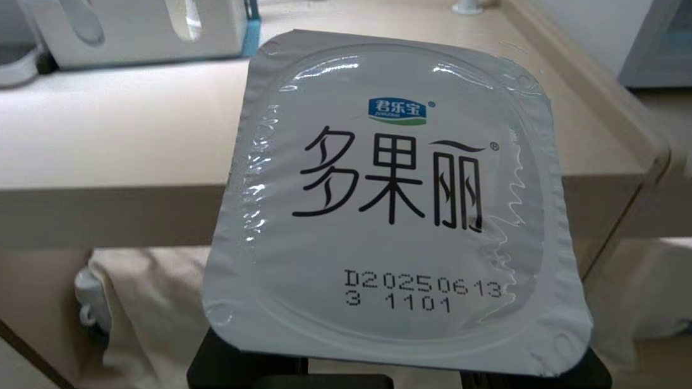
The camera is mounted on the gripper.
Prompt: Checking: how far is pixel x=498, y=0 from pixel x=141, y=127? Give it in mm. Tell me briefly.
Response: Straight line: 666 mm.

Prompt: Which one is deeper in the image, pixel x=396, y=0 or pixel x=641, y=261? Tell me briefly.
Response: Pixel x=396, y=0 lies farther out.

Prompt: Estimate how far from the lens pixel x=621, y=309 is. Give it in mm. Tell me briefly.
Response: 731 mm from the camera.

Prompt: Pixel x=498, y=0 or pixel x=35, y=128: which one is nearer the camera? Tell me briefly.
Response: That would be pixel x=35, y=128.

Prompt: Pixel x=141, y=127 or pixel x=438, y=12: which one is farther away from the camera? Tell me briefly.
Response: Pixel x=438, y=12.

